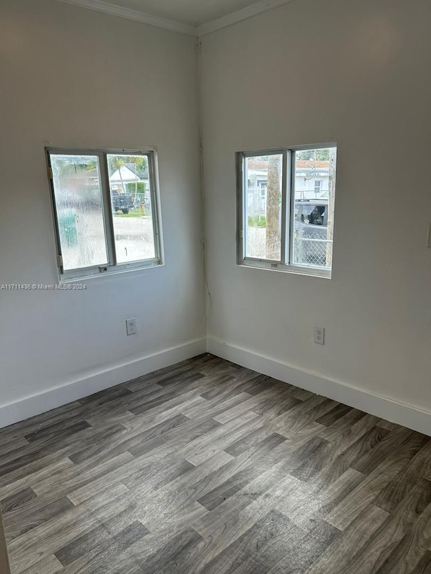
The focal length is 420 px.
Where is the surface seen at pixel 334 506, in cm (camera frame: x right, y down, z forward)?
(57, 105, 203)

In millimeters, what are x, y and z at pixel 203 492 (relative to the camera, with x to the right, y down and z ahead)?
(-64, 1052, 2164)

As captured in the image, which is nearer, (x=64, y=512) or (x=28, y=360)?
(x=64, y=512)

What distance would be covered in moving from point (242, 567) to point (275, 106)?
2.73 m

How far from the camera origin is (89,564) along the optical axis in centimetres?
176

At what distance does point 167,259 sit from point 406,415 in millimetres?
2092

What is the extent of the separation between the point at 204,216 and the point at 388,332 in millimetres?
1833

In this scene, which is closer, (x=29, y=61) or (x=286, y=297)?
(x=29, y=61)

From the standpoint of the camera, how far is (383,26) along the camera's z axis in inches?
92.5

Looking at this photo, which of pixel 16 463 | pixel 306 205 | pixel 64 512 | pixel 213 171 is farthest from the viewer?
pixel 213 171

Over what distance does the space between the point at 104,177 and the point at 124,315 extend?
1048 millimetres

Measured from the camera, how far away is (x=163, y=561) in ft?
5.80

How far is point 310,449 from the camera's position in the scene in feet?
8.09

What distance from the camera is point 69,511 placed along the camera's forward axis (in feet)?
6.75

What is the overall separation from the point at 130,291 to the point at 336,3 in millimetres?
2354

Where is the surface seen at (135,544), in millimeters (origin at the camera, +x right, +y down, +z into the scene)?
(-353, 1131, 1853)

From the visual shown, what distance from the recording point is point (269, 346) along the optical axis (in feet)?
11.1

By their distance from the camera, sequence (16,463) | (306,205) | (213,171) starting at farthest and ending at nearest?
(213,171)
(306,205)
(16,463)

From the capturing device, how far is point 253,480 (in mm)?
2236

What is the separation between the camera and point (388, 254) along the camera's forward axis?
100 inches

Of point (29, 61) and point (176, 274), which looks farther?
point (176, 274)

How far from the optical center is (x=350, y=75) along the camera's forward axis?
253cm

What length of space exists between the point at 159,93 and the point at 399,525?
3160 millimetres
